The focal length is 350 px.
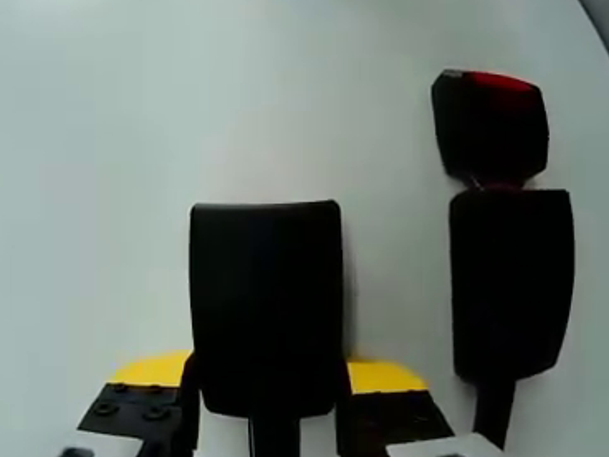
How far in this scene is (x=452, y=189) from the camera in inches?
5.99

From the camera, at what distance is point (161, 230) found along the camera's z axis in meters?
0.144

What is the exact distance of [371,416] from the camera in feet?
0.249

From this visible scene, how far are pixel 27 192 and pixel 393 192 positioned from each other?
18.5 centimetres

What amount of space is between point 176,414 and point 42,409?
0.128 metres

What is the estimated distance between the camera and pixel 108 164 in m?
0.147

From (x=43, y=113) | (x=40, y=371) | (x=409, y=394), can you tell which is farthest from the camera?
(x=43, y=113)

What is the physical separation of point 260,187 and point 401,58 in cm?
10.0

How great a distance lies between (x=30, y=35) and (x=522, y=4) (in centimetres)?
35.1

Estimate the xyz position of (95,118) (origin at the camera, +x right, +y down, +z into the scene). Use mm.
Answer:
(-107, -55, 151)

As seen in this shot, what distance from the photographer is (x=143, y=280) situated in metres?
0.140

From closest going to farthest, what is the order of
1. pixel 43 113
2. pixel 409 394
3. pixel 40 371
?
pixel 409 394, pixel 40 371, pixel 43 113

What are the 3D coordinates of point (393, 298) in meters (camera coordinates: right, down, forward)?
(0.038, 0.030, 0.144)

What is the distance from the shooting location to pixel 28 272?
5.39 inches

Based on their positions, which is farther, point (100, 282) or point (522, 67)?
point (522, 67)

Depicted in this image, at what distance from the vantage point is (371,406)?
8.0 cm

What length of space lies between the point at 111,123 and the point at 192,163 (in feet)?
0.169

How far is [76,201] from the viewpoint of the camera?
0.472 feet

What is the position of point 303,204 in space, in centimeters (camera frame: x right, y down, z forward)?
(0.0, -0.7, 10.8)

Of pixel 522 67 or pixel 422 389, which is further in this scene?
pixel 522 67

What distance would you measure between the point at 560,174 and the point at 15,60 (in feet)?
1.138

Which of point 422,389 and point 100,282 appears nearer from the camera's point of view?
point 422,389

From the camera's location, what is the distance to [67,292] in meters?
0.137
